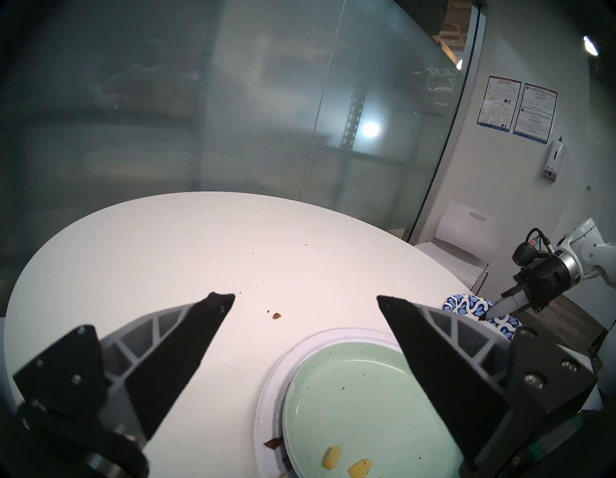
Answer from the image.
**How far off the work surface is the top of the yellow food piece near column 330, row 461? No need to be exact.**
21 mm

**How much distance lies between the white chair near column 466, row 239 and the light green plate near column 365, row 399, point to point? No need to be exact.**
1943 mm

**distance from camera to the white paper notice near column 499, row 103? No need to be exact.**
1441 mm

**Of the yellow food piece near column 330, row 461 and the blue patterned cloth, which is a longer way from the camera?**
The blue patterned cloth

